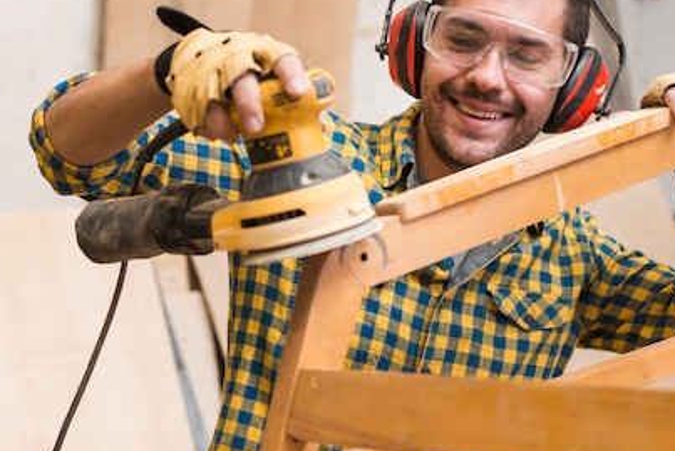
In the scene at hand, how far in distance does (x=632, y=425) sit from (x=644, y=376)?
2.39ft

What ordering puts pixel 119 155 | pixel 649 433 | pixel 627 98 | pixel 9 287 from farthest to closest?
pixel 627 98 → pixel 9 287 → pixel 119 155 → pixel 649 433

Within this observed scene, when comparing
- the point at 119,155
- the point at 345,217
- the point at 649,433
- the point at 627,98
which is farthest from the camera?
the point at 627,98

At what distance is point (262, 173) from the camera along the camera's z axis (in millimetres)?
1211

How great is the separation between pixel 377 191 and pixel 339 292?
0.57m

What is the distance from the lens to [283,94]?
3.81 feet

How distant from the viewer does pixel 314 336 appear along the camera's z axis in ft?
4.21

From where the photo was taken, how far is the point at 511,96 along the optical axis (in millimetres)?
1848

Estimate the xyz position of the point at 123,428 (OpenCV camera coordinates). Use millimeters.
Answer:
(-515, 487, 2925)

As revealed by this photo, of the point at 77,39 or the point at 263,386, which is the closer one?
the point at 263,386

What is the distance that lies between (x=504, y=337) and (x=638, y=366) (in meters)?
0.28

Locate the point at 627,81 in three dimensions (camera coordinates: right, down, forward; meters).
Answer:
(0.87, -0.43, 3.76)

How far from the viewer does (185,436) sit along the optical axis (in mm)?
2976

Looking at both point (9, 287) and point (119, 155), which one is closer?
point (119, 155)

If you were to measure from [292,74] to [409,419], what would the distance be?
338 millimetres

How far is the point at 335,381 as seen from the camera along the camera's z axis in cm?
121

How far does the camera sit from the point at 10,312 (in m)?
2.91

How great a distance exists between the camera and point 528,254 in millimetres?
1906

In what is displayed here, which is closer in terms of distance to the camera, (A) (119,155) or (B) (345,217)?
(B) (345,217)

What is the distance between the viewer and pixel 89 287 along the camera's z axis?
3.00 meters

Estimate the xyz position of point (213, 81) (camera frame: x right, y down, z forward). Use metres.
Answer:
(-0.12, -0.14, 1.19)

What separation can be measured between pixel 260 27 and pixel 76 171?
6.25 ft

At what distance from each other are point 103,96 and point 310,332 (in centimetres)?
41
